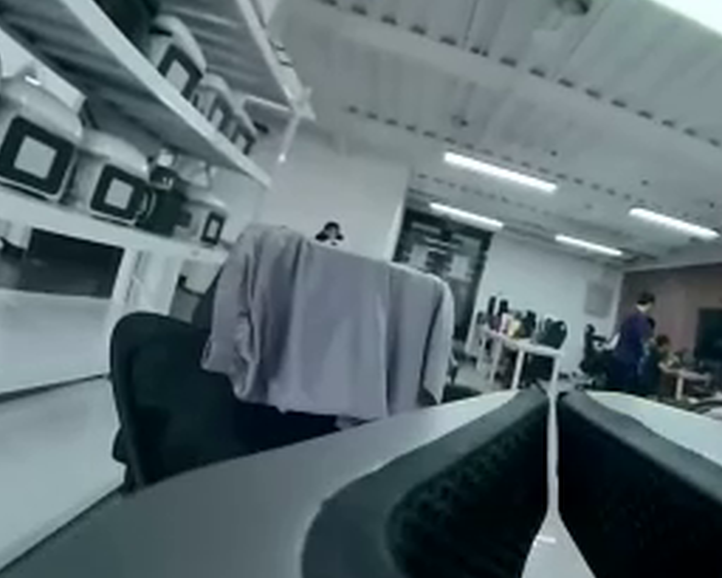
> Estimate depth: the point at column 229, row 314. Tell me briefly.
0.51 m, roughly.
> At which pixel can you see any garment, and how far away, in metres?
column 325, row 328, 0.52 m
